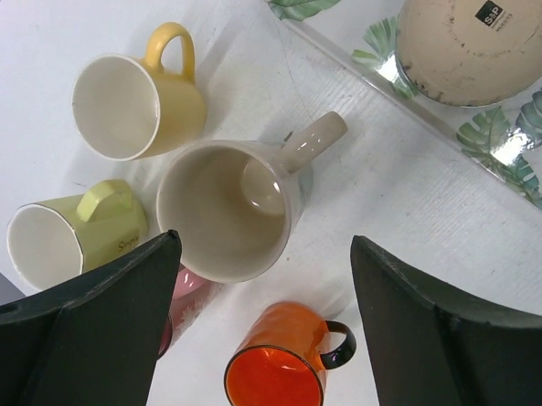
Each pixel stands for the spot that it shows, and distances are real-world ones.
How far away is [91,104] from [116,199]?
0.287 ft

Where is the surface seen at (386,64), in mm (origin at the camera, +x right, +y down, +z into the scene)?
(98, -118, 302)

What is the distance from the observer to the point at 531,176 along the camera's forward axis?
29.0 centimetres

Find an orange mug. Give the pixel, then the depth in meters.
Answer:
(277, 375), 0.375 meters

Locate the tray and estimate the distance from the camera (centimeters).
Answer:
(415, 101), 30.2 centimeters

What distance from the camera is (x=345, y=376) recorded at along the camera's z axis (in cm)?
38.1

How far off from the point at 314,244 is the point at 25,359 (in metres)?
0.311

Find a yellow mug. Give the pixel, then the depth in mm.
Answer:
(135,101), 335 mm

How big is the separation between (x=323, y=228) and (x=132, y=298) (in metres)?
0.265

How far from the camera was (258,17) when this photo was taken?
32.7 cm

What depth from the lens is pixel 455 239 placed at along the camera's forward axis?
321 millimetres

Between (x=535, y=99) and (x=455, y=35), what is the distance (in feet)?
0.404

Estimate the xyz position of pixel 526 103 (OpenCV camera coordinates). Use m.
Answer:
(0.202, -0.079, 0.278)

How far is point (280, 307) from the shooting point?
0.369m

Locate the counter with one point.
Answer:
[397,205]

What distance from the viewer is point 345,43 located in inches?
12.12

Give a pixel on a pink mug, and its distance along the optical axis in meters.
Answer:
(186, 299), 0.301 meters

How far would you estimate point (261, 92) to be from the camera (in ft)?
1.118

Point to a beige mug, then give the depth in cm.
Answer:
(223,209), 29.7 cm

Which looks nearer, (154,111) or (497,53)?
(497,53)

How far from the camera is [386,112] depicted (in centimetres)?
31.4

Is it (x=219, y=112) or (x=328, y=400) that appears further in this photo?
(x=328, y=400)

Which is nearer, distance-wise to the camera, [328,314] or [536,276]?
[536,276]
